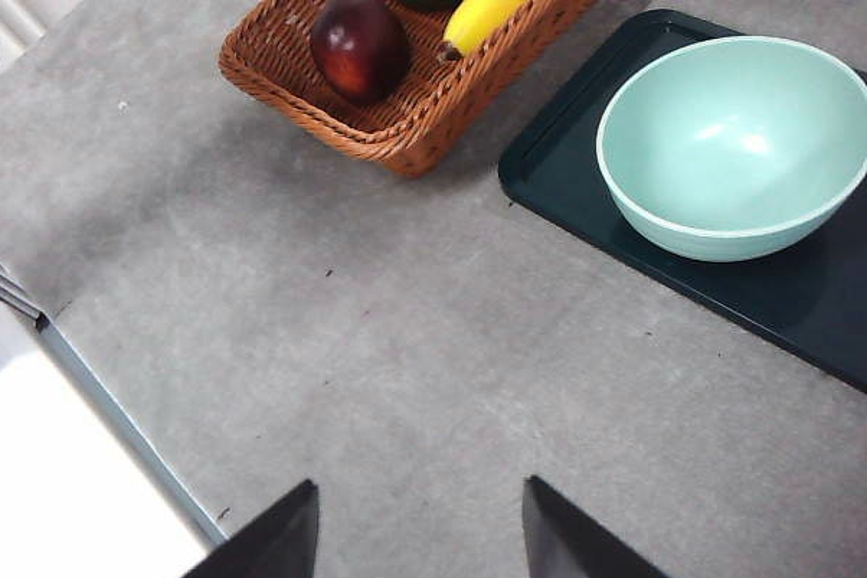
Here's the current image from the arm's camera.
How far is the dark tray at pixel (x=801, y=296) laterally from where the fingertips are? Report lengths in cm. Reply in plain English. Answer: To line the gripper up with the dark tray at pixel (x=801, y=296), it needs to move 18.6 centimetres to the right.
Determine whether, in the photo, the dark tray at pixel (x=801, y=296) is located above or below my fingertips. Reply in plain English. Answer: In the photo, the dark tray at pixel (x=801, y=296) is above the fingertips.
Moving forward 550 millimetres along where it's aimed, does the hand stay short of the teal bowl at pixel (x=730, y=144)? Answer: nope
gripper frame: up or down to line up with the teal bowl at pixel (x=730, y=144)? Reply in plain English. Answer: In the tool frame, pointing straight at the teal bowl at pixel (x=730, y=144) requires the gripper to move up.
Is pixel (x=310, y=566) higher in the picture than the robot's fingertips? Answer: Nope.
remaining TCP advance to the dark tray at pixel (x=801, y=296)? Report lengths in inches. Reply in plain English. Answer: The fingertips would draw even with the dark tray at pixel (x=801, y=296) after a forward move of 7.9 inches.
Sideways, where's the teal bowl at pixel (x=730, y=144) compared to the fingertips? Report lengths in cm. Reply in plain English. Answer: The left/right displacement of the teal bowl at pixel (x=730, y=144) relative to the tool tip is 17.2 centimetres to the right.
